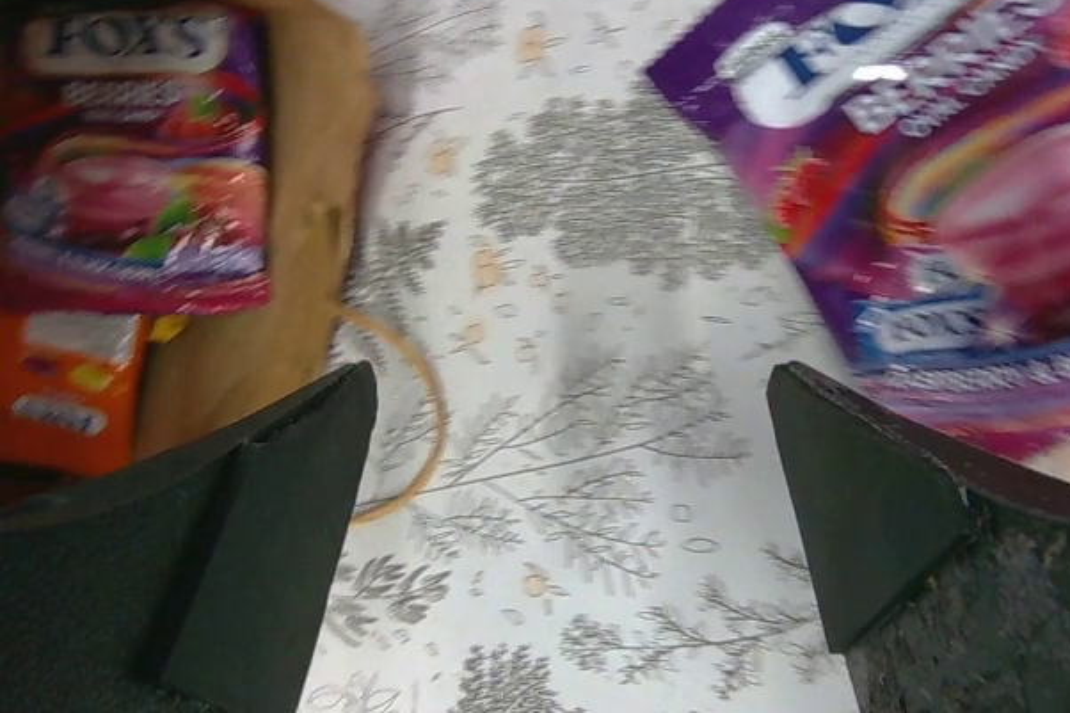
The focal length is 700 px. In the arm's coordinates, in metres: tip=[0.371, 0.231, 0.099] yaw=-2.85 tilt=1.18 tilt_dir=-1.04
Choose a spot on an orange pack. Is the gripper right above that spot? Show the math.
Orange pack: at (68, 365)
Going straight down, the gripper lands at: (714, 409)
Error right in the image ≈ -0.322 m
Error up in the image ≈ 0.029 m
Image right, in the arm's axes = (cos(yaw), sin(yaw)) = (cos(-2.85), sin(-2.85)) = (-0.958, -0.287)
Image up, in the arm's axes = (-sin(yaw), cos(yaw)) = (0.287, -0.958)
Move = error right × image right + error up × image up = -0.322 × (-0.958, -0.287) + 0.029 × (0.287, -0.958) = (0.317, 0.065) m
Target = tip + move = (0.371, 0.231) + (0.317, 0.065) = (0.688, 0.296) m
Distance to move = √(0.317² + 0.065²) = 0.324 m
Lined up (within 0.02 m)? 0.324 ≥ 0.02, so no
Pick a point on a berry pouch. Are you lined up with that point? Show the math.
Berry pouch: at (132, 109)
Going straight down, the gripper lands at: (714, 409)
Error right in the image ≈ -0.261 m
Error up in the image ≈ 0.147 m
Image right, in the arm's axes = (cos(yaw), sin(yaw)) = (cos(-2.85), sin(-2.85)) = (-0.958, -0.287)
Image up, in the arm's axes = (-sin(yaw), cos(yaw)) = (0.287, -0.958)
Move = error right × image right + error up × image up = -0.261 × (-0.958, -0.287) + 0.147 × (0.287, -0.958) = (0.292, -0.066) m
Target = tip + move = (0.371, 0.231) + (0.292, -0.066) = (0.663, 0.165) m
Distance to move = √(0.292² + (-0.066)²) = 0.299 m
Lined up (within 0.02 m)? 0.299 ≥ 0.02, so no
